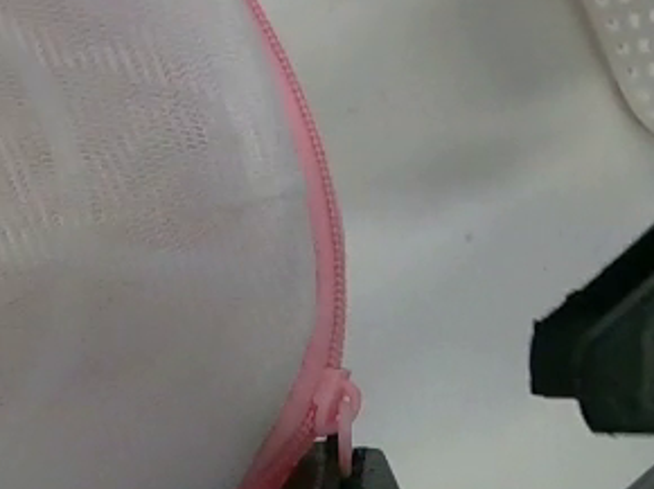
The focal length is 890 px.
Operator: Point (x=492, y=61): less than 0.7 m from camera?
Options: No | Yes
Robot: Yes
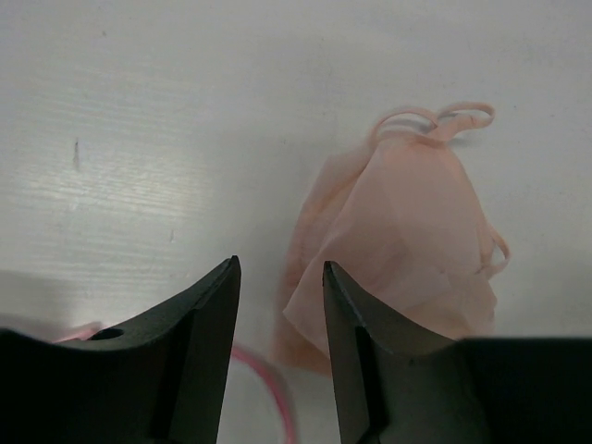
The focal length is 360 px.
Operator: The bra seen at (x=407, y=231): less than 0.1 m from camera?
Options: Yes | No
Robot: No
